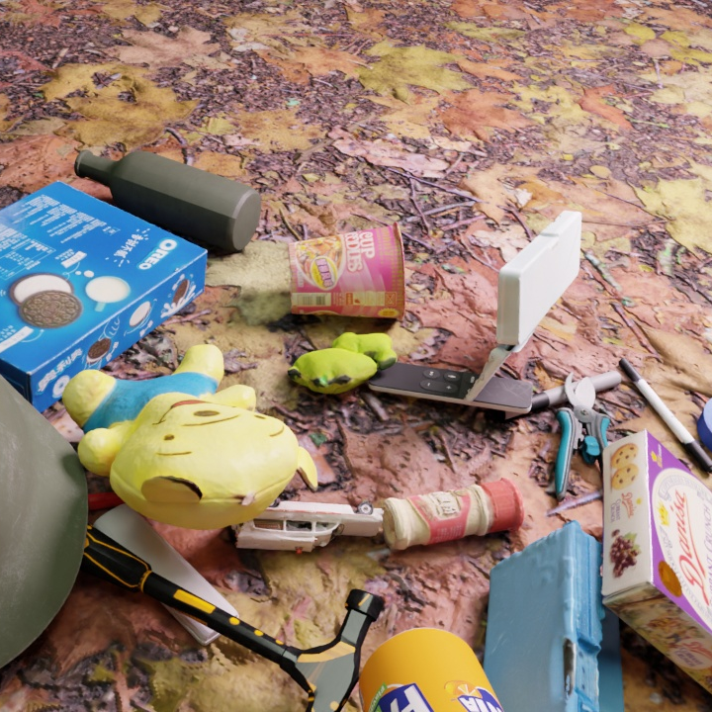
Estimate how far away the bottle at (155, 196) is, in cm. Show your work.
Opposite edges: (75, 163), (257, 227)
Actual size across the line of sight ~ 20.7 cm
Apparent size = sqrt((257 - 75)**2 + (227 - 163)**2) = 193 px
Focal length ~ 910 px
Depth = focal length * actual size / apparent size = 910 * 20.7 / 193 = 97.6 cm
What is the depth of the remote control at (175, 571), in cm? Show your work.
Opposite edges: (103, 514), (218, 636)
Actual size across the line of sight ~ 12.0 cm
Apparent size = sqrt((218 - 103)**2 + (636 - 514)**2) = 168 px
Depth = focal length * actual size / apparent size = 910 * 12.0 / 168 = 65.0 cm
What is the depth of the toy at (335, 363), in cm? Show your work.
Opposite edges: (300, 385), (390, 337)
Actual size across the line of sight ~ 9.3 cm
Apparent size = sqrt((390 - 300)**2 + (385 - 337)**2) = 102 px
Depth = focal length * actual size / apparent size = 910 * 9.3 / 102 = 83.0 cm
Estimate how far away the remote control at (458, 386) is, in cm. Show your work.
Opposite edges: (375, 374), (532, 398)
Actual size across the line of sight ~ 14.4 cm
Apparent size = sqrt((532 - 375)**2 + (398 - 374)**2) = 159 px
Depth = focal length * actual size / apparent size = 910 * 14.4 / 159 = 82.4 cm
